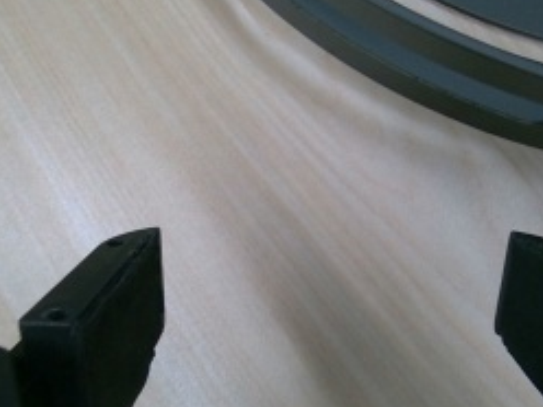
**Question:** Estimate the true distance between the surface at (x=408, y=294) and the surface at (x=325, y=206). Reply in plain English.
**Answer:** I'd say 37 millimeters.

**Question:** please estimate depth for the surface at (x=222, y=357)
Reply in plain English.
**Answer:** Approximately 148 millimeters.

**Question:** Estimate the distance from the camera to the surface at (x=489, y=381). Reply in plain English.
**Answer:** I'd estimate 137 millimeters.

